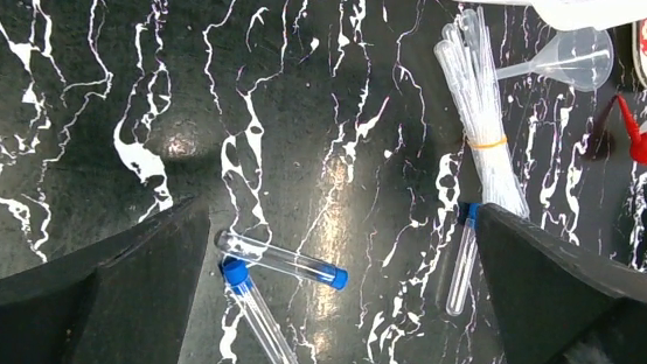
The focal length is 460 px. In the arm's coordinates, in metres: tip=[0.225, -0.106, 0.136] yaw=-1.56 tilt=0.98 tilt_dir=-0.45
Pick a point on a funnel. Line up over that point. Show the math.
Funnel: pixel (577, 58)
Going straight down, the gripper lands at: (222, 179)
Offset right in the image ≈ 0.275 m
Offset up in the image ≈ 0.090 m
Image right, in the arm's axes = (cos(yaw), sin(yaw)) = (cos(-1.56), sin(-1.56)) = (0.011, -1.000)
Image up, in the arm's axes = (-sin(yaw), cos(yaw)) = (1.000, 0.011)
Move = offset right × image right + offset up × image up = 0.275 × (0.011, -1.000) + 0.090 × (1.000, 0.011) = (0.093, -0.274) m
Target = tip + move = (0.225, -0.106) + (0.093, -0.274) = (0.318, -0.380) m
Length of the move = √(0.093² + (-0.274)²) = 0.289 m
Lined up already (within 0.02 m)? 0.289 ≥ 0.02, so no
